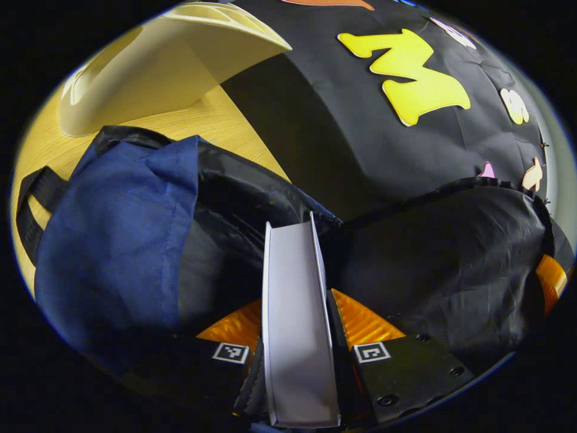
Prompt: Is distance camera to the point at x=321, y=127 smaller than 28 centimetres? Return a boolean.
Response: false

Prompt: distance from camera to the point at x=402, y=115, in cm?
Response: approx. 34 centimetres

Prompt: How far apart, point to point, are the point at x=390, y=107 and the point at x=237, y=315, in cm?
Response: approx. 51 centimetres

Prompt: From this vantage point, how far off is the point at x=390, y=107, in cm?
Response: approx. 33 centimetres

Prompt: In this picture, how far from the camera is the point at x=365, y=122, in cm?
Response: approx. 37 centimetres

Prompt: If I drew a straight line from the point at x=332, y=154 to the point at x=365, y=122, how long would it be, in cm?
Response: approx. 12 centimetres

